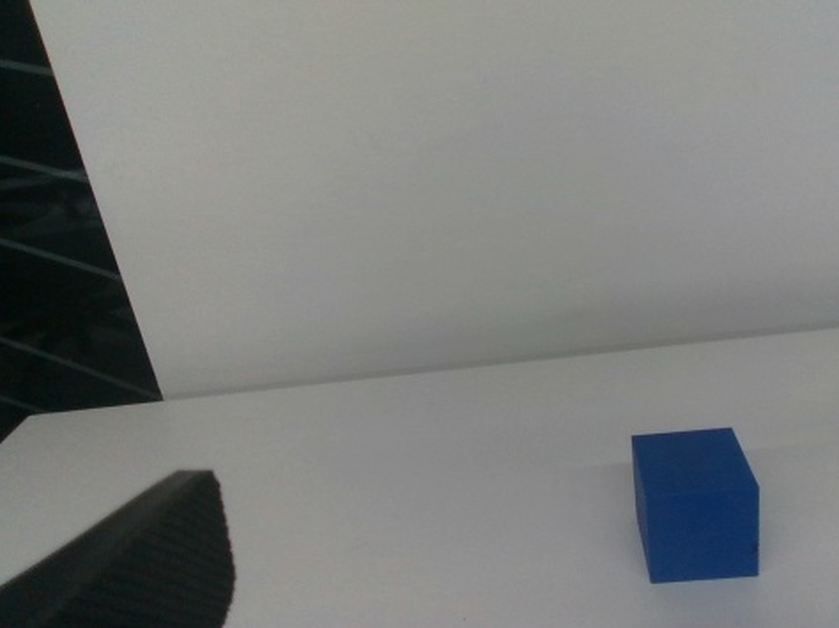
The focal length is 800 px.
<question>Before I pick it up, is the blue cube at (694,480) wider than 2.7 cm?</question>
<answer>Yes.</answer>
